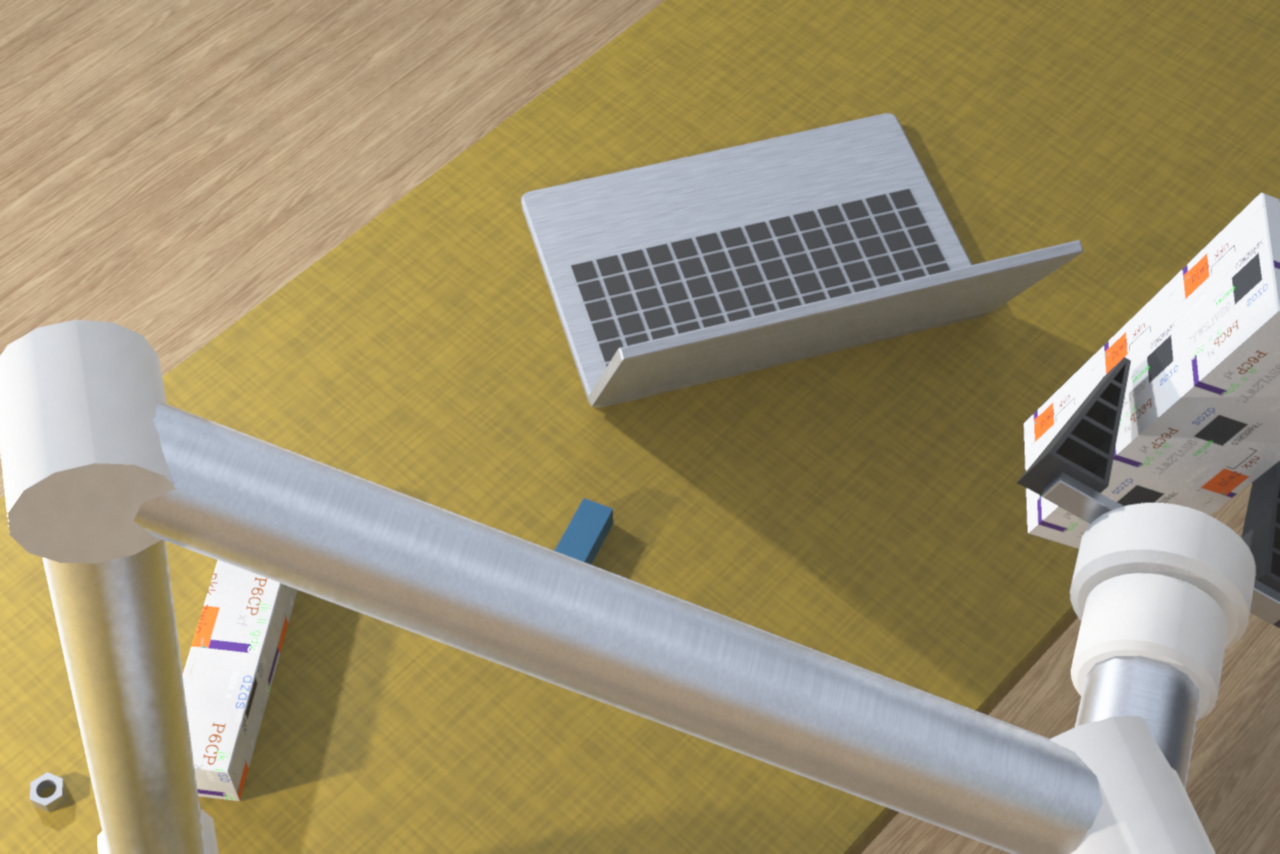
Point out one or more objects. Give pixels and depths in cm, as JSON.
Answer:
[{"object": "laptop", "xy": [759, 259], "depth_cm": 142.3}]

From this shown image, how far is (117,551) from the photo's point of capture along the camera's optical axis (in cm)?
73.8

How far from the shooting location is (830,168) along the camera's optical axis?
147.7cm

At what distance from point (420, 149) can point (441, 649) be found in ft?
4.190

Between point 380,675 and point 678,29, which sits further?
point 678,29

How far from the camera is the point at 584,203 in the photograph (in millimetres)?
1458

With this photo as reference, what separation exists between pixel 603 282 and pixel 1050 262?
34.0 cm

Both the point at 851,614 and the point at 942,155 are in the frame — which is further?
the point at 942,155

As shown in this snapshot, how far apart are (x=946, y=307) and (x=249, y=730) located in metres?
0.534

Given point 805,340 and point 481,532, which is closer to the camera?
point 481,532

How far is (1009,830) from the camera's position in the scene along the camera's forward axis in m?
0.768

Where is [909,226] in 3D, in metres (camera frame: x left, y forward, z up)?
(-0.199, 1.442, 0.148)

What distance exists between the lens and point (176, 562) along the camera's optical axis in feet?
4.237

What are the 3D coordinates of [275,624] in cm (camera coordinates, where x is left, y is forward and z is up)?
(23.0, 123.1, -12.5)

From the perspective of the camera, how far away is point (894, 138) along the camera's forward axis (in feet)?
4.903

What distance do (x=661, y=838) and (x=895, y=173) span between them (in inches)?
22.10

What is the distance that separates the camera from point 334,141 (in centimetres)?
243.2

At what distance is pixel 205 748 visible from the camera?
3.828 feet
